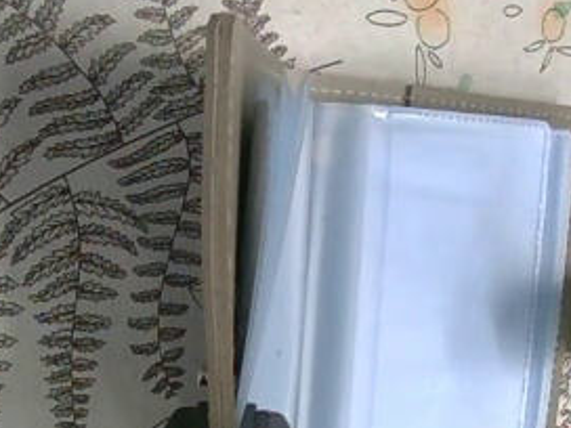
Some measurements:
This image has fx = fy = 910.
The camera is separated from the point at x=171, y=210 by 17.6 cm.
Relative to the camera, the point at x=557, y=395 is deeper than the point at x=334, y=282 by 4.6 cm.
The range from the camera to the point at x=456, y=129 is 20.5 cm.
